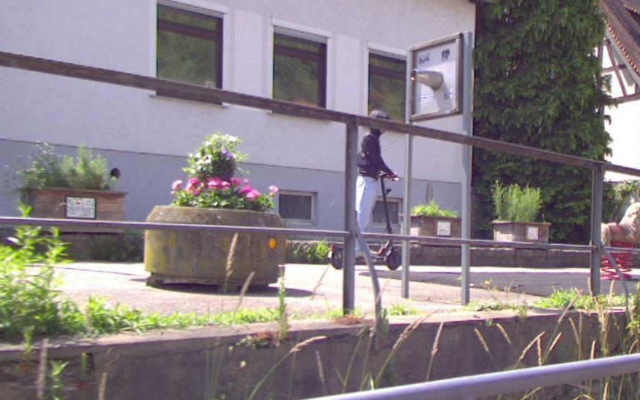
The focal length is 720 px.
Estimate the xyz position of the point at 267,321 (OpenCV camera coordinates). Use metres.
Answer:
(-0.23, 0.53, 3.24)

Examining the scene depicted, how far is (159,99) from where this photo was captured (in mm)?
14201

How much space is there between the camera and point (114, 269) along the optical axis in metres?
6.28

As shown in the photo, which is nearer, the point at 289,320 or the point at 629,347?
the point at 289,320

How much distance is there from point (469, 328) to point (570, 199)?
16.4 metres

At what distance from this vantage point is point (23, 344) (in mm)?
2558

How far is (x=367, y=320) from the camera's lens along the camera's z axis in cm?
340

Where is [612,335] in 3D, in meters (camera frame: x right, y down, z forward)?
(1.89, 0.84, 4.47)

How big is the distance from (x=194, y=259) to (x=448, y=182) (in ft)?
46.1

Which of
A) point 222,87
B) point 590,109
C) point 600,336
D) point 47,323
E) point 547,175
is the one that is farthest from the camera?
point 590,109

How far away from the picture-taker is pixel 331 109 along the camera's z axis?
3.46m

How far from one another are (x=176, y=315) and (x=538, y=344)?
216 centimetres

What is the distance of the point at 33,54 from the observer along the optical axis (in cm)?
271

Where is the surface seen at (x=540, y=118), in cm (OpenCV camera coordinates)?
(566, -200, 1830)

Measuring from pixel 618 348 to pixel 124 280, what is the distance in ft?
11.3

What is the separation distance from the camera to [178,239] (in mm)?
4910

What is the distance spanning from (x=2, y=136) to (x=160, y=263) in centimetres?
889

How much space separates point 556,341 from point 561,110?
1636cm

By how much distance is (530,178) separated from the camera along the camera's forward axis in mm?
18841

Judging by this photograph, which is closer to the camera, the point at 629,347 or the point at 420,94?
the point at 629,347

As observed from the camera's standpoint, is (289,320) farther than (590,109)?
No

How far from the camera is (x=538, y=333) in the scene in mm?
4115

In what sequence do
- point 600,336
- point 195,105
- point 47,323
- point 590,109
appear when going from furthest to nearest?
point 590,109, point 195,105, point 600,336, point 47,323
